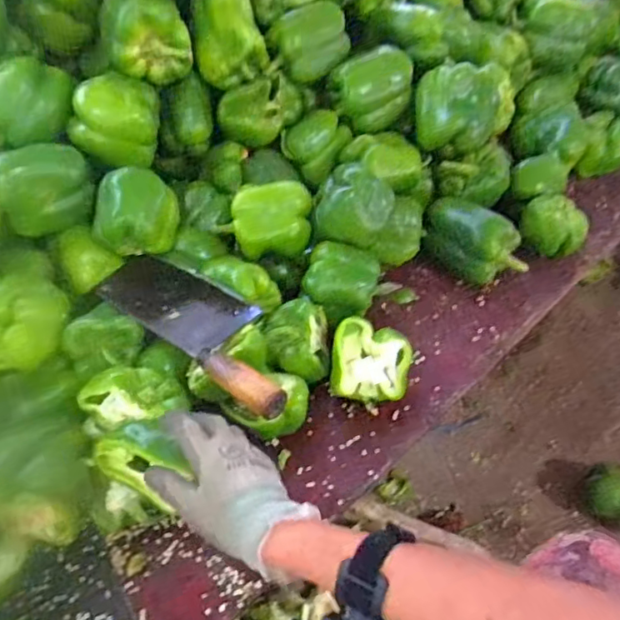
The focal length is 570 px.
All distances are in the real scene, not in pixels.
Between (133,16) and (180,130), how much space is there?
137 mm

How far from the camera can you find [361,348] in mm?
639

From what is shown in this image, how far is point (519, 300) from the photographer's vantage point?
0.753m

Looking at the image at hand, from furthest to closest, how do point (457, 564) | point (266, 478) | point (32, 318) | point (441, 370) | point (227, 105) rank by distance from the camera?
point (227, 105) → point (441, 370) → point (32, 318) → point (266, 478) → point (457, 564)

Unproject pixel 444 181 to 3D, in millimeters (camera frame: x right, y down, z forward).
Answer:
(181, -168, 798)

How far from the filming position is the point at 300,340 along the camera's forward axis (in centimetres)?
61.6

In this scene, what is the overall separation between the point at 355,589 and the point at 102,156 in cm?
56.5

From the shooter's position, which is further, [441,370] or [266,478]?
[441,370]

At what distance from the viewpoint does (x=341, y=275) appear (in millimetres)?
685

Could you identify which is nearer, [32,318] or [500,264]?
[32,318]

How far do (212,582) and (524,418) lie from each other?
67.1 centimetres

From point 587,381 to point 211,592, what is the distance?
2.667 feet

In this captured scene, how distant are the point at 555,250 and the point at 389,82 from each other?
0.306 metres

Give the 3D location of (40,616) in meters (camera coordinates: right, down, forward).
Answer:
(-0.251, 0.285, 0.505)

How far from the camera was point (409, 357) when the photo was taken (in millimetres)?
650

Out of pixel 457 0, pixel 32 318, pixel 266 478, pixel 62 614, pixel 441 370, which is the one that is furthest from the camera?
pixel 457 0

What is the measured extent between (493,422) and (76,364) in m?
0.694

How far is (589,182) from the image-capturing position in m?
0.974

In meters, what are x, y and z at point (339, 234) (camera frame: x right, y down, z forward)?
(0.035, -0.086, 0.695)

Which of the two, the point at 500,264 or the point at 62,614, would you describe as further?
the point at 500,264

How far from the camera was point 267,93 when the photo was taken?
765mm

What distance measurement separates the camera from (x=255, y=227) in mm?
687

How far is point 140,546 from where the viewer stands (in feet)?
1.808
